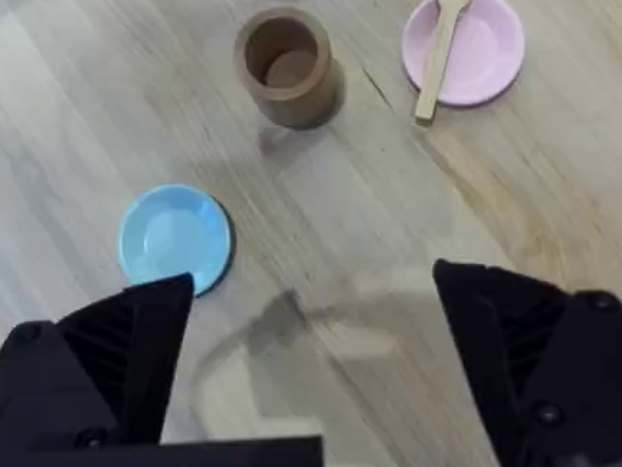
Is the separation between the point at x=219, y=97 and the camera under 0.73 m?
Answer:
yes
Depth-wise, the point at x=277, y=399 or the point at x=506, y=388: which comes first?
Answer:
the point at x=506, y=388
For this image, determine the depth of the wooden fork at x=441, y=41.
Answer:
around 0.341 m
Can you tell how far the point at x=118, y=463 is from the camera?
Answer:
around 0.100 m
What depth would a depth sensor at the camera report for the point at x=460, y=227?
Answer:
around 0.347 m
